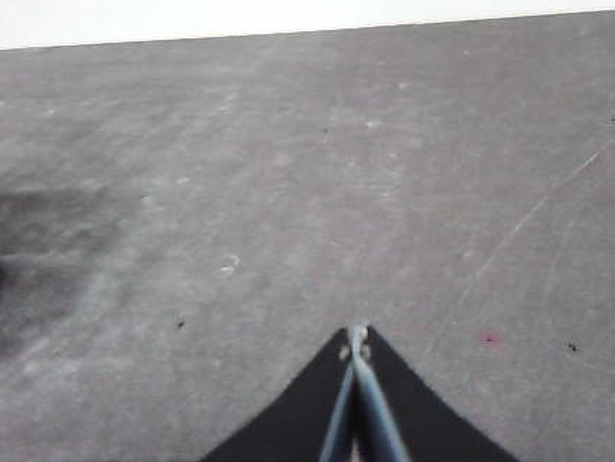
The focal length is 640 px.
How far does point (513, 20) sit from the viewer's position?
2.273 feet

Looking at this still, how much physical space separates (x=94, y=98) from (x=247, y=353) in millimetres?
437

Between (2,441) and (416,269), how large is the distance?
21.4cm

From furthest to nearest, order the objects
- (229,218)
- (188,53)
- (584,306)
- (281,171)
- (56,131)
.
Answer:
(188,53) → (56,131) → (281,171) → (229,218) → (584,306)

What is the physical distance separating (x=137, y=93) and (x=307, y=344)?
1.425 feet

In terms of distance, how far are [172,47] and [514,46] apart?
40.4 cm

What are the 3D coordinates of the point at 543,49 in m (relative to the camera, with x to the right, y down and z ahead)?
(0.229, -0.177, 0.605)

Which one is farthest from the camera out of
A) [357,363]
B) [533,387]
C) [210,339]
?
[210,339]

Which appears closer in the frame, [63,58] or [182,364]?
[182,364]

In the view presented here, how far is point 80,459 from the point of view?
280mm

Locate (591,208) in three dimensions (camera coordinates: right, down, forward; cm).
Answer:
(16.9, -1.3, 37.1)

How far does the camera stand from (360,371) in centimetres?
10.9

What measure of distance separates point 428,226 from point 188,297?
5.73 inches

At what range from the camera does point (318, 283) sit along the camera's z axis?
1.160 feet

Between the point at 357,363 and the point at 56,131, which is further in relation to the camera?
the point at 56,131

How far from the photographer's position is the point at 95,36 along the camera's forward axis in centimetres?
84.9

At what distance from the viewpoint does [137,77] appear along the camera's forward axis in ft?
2.311

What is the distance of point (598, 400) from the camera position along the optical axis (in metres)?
0.258

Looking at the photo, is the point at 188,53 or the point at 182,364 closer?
the point at 182,364

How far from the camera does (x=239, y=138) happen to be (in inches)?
21.02

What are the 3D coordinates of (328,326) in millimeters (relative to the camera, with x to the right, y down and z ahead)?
(11, 48, 323)

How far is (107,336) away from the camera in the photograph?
34.5cm
